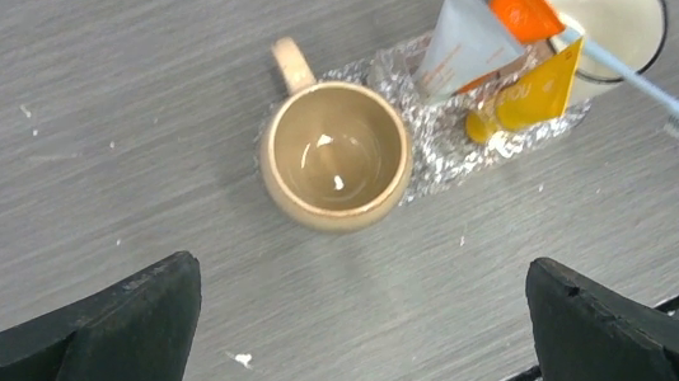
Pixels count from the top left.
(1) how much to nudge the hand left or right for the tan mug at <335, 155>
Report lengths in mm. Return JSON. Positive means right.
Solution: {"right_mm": -25}
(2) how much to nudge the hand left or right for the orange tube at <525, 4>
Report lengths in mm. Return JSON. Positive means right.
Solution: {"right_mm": 88}
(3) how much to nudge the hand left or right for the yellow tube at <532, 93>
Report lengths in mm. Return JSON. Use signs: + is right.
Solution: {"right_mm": 98}
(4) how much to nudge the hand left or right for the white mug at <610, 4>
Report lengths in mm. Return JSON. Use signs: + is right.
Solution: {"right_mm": 168}
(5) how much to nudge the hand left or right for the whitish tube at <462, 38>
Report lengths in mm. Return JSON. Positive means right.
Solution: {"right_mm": 52}
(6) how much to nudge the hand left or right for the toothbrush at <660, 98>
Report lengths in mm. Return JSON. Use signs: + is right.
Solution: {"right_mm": 173}
